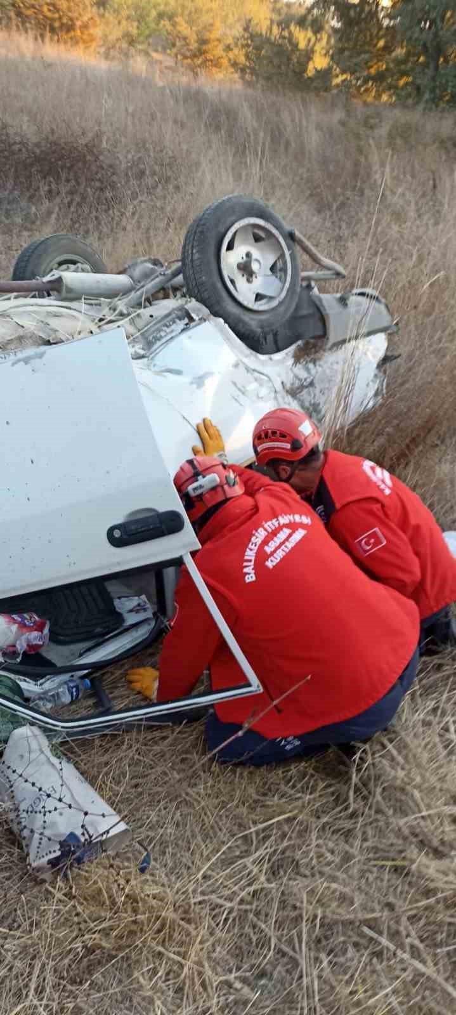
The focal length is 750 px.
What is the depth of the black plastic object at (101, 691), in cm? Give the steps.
Endpoints: (93, 674), (107, 714)
Physical size: about 16.4 cm
Apparent size = sqrt((107 - 93)^2 + (714 - 674)^2) = 42 px
Distance from the camera = focal length * physical size / apparent size = 750 * 16.4 / 42 = 292.9 cm
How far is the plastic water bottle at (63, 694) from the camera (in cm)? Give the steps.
Endpoints: (29, 701), (90, 684)
Physical size: about 24.7 cm
Apparent size = sqrt((90 - 29)^2 + (701 - 684)^2) = 63 px
Distance from the camera = focal length * physical size / apparent size = 750 * 24.7 / 63 = 294.0 cm
